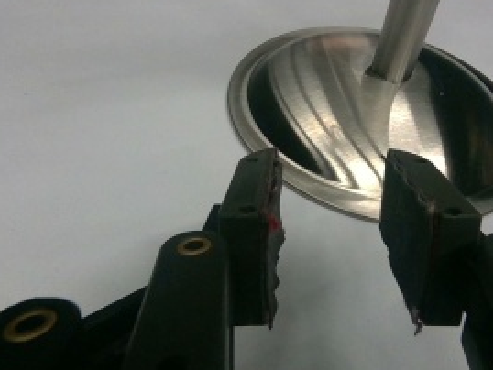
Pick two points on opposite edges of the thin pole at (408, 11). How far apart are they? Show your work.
Physical size: about 1.8 cm
Endpoints: (389, 5), (431, 19)
Size in pixels = sqrt((431 - 389)^2 + (19 - 5)^2) = 44 px
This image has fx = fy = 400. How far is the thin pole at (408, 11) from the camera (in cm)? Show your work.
Depth = focal length * physical size / size in pixels = 400 * 1.8 / 44 = 16.4 cm
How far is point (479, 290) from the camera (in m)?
0.068
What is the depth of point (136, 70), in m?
0.197
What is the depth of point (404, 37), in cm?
16.6
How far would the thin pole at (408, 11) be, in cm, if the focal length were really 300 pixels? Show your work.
Depth = focal length * physical size / size in pixels = 300 * 1.8 / 44 = 12.3 cm
